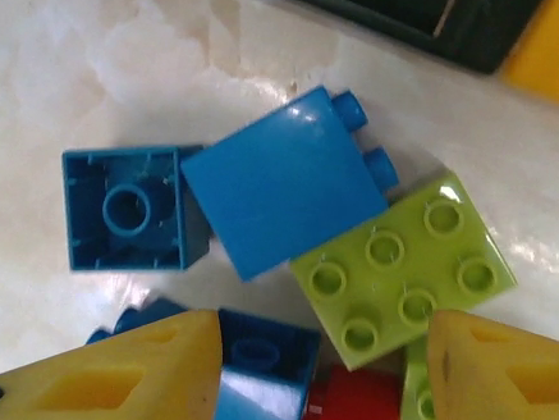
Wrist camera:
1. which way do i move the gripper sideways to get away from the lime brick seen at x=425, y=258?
Left
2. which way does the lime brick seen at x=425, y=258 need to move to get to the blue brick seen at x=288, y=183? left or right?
Left
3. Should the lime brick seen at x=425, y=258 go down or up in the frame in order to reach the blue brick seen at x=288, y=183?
Up
